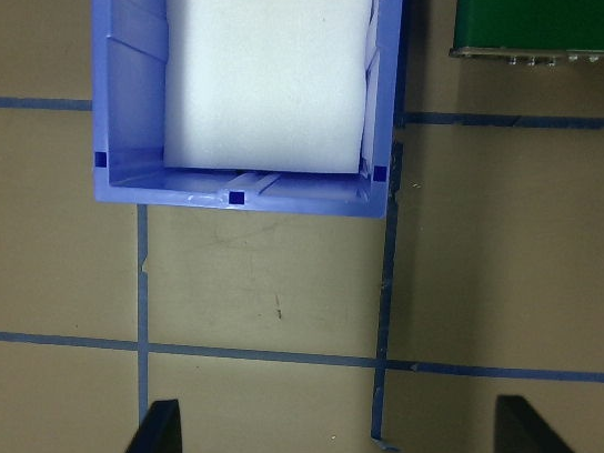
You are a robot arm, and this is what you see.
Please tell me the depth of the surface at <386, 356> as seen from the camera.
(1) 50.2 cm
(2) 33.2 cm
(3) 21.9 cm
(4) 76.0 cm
1
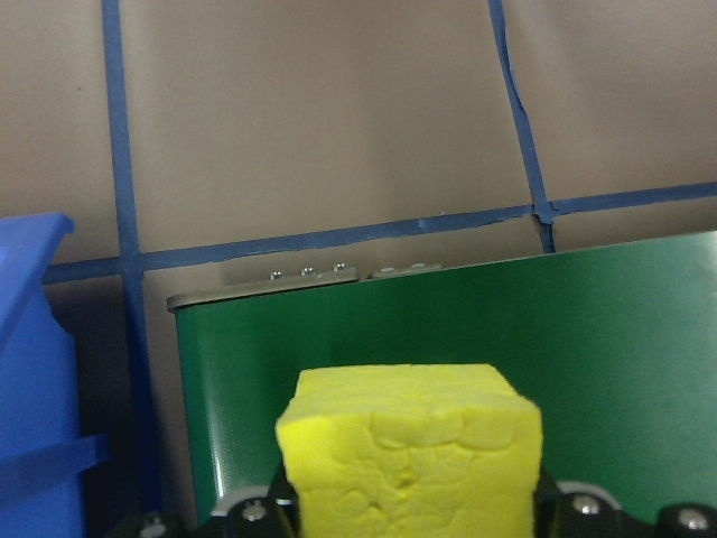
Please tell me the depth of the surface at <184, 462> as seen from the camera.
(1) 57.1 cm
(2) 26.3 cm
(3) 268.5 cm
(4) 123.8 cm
2
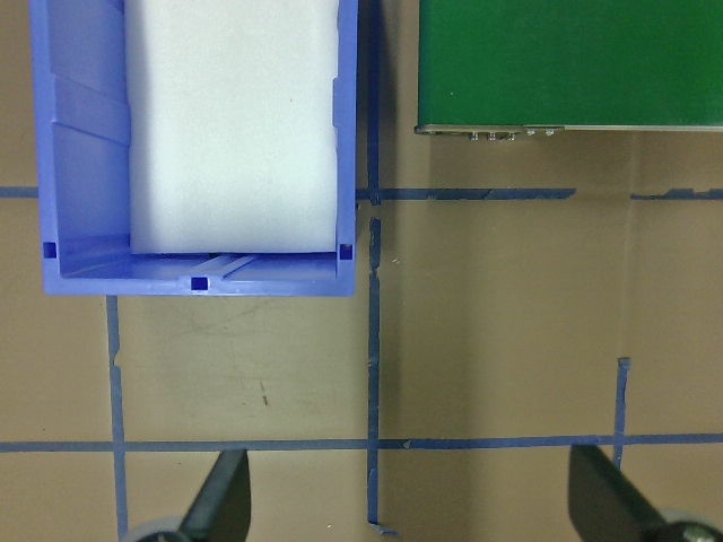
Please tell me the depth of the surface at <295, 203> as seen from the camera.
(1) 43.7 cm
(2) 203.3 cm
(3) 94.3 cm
1
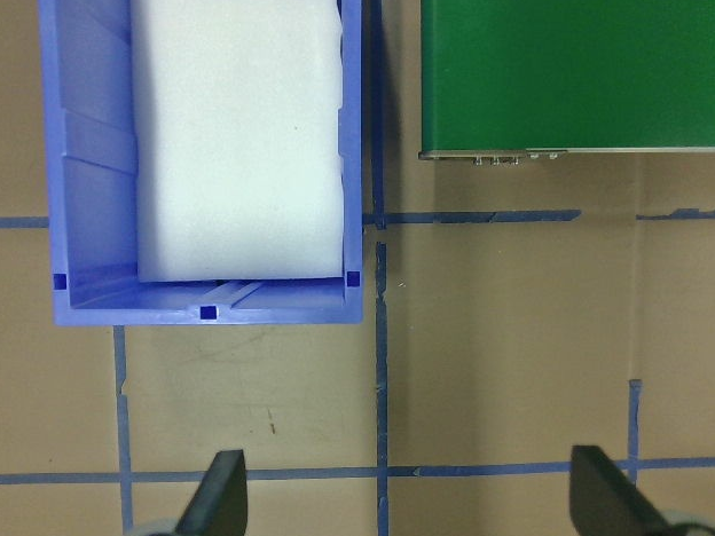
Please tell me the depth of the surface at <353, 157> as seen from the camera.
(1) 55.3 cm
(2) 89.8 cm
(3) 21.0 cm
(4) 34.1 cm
4
